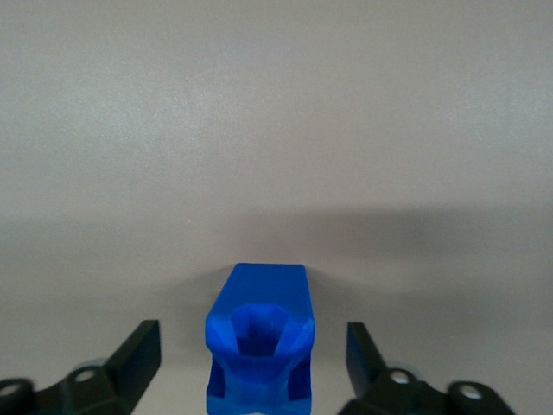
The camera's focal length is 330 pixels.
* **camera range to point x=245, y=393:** 130 mm
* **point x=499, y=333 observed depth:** 218 mm
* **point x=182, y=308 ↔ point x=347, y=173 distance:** 138 mm
